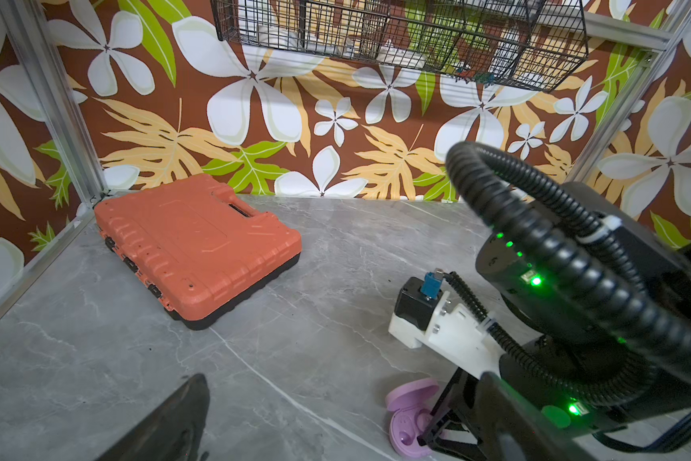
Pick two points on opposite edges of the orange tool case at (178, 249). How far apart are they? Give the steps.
Real size ≈ 19.5 cm
Edge pixels: (143, 282), (236, 197)
Size in pixels = √((236 − 143)² + (282 − 197)²) = 126 px
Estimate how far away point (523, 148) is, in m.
0.705
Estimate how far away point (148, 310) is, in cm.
34.7
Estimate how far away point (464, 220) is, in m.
0.653
